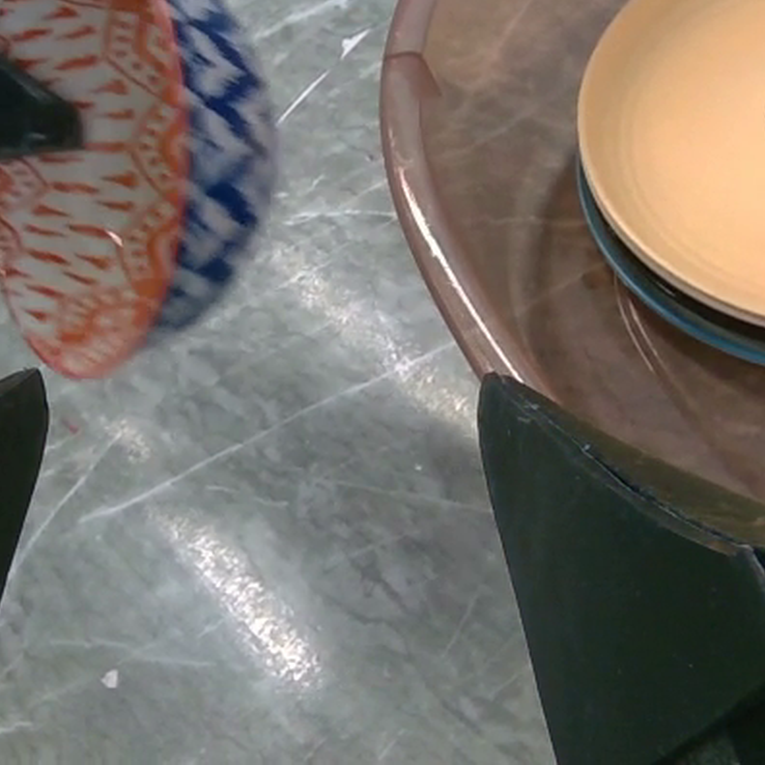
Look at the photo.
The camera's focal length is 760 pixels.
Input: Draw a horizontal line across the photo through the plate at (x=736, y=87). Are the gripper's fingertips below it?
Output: Yes.
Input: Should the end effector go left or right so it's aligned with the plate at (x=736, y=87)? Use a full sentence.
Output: The plate at (x=736, y=87) is positioned to the gripper's right.
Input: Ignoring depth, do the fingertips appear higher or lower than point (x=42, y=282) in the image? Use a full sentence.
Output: The fingertips are lower in the image.
